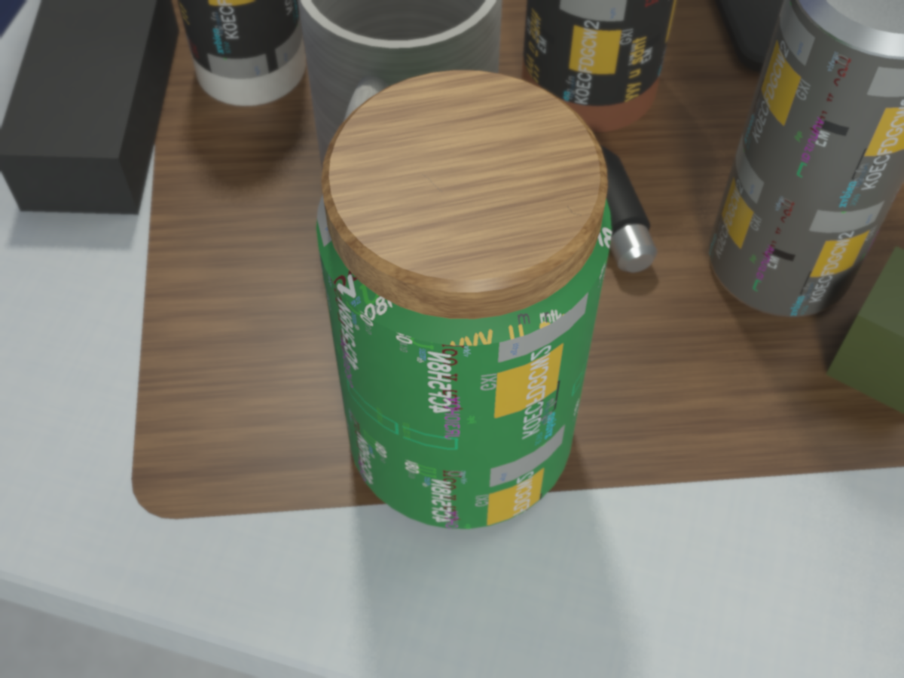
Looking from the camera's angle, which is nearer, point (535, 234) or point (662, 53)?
point (535, 234)

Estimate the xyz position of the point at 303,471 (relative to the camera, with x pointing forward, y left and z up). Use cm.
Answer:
(39.1, 4.9, -4.4)

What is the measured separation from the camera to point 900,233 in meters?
0.444

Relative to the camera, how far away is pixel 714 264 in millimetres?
427

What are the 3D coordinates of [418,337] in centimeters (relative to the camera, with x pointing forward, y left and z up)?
(28.1, 0.8, 0.0)

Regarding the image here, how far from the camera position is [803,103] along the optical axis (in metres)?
0.340

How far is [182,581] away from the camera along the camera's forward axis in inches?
14.62

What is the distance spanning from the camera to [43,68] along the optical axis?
1.454 ft

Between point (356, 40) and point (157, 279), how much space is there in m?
0.125

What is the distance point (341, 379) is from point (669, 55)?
234 mm

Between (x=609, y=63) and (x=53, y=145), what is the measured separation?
0.204 meters

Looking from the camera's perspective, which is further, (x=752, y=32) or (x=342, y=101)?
(x=752, y=32)

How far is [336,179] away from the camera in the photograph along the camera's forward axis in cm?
28.1

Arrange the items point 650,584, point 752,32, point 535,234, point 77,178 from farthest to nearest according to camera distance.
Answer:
1. point 752,32
2. point 77,178
3. point 650,584
4. point 535,234

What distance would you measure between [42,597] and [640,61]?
0.282 m

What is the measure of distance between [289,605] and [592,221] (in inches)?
6.52

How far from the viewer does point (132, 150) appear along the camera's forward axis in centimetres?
43.7

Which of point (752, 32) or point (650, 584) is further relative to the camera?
point (752, 32)

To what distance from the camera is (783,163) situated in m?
0.361

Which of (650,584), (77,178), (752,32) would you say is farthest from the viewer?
(752,32)

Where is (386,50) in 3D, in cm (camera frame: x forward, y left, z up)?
(36.4, 2.0, 8.9)

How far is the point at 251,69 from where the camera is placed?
18.14 inches

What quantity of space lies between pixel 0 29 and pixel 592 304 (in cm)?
82.6
